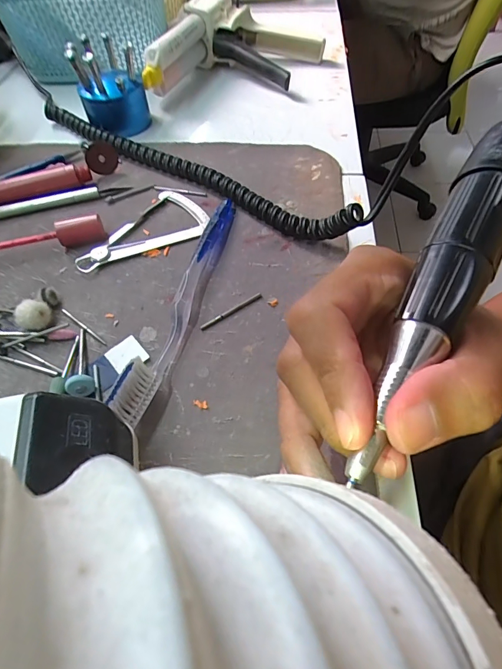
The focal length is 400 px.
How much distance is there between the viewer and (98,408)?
15.5 cm

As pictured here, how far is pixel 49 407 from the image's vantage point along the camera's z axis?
14.3 cm

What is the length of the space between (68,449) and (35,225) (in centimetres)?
22.9

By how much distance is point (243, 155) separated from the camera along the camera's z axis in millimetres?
347

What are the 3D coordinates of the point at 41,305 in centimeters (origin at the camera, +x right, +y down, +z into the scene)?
(-12.5, -1.7, 23.9)

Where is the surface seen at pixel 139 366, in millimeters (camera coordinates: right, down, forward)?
(-57, 16, 204)

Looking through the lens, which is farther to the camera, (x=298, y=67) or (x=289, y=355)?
(x=298, y=67)

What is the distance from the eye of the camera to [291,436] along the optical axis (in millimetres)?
140

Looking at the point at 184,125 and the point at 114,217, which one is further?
the point at 184,125

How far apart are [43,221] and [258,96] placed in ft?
0.887

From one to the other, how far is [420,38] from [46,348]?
1164 mm

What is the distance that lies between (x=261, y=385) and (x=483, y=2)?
1164mm

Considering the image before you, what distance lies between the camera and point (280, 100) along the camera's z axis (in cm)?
41.0

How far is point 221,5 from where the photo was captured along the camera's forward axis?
422 mm

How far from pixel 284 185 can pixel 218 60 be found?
9.16 inches

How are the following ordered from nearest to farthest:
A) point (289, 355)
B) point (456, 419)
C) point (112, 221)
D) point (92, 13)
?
1. point (456, 419)
2. point (289, 355)
3. point (112, 221)
4. point (92, 13)

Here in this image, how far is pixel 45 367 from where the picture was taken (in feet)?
0.742

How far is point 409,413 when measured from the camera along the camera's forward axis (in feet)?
0.367

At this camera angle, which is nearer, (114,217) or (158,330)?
(158,330)

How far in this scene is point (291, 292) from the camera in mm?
252

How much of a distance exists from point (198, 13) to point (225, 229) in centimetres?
29.7

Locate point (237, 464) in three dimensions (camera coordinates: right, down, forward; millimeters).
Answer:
(-6, 62, 192)

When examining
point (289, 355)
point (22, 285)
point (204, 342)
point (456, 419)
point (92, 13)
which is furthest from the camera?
point (92, 13)
